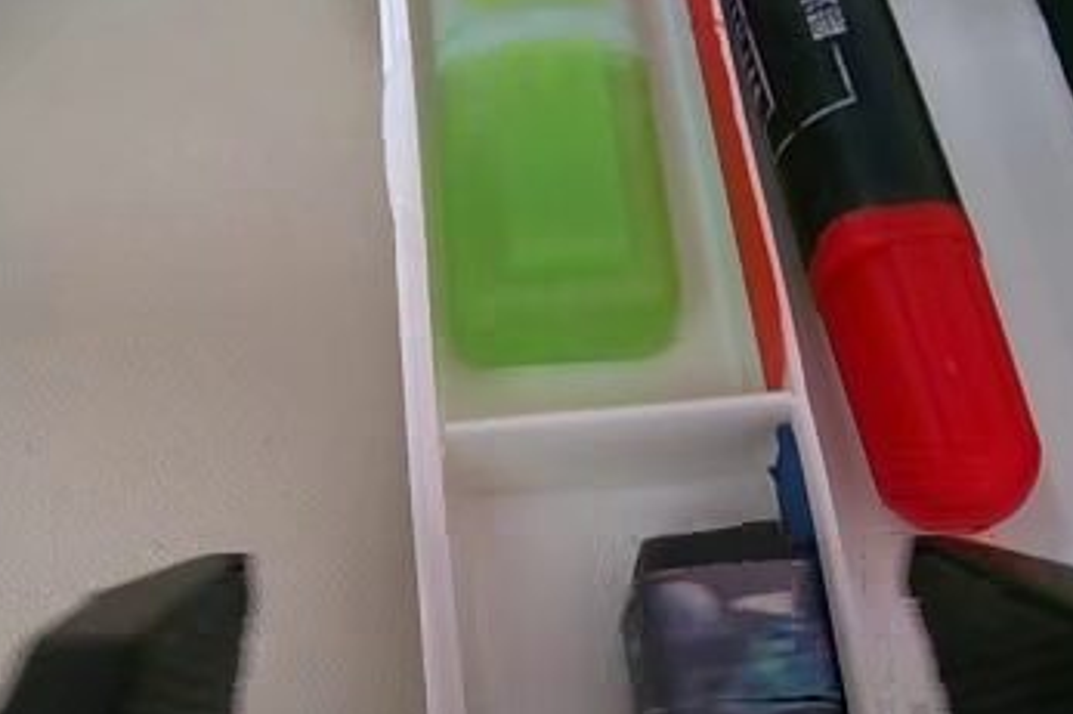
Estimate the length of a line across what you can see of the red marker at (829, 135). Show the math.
True size ~ 1.7 cm
Opposite edges: (770, 156), (922, 103)
Size in the image = sqrt((922 - 770)**2 + (156 - 103)**2) = 161 px
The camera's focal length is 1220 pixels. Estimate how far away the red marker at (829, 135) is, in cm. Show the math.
Depth = focal length * true size / size in the image = 1220 * 1.7 / 161 = 12.9 cm
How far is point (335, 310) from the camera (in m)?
0.14
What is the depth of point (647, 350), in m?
0.14
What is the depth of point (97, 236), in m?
0.15
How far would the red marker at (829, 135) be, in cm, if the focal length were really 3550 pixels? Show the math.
Depth = focal length * true size / size in the image = 3550 * 1.7 / 161 = 37.5 cm
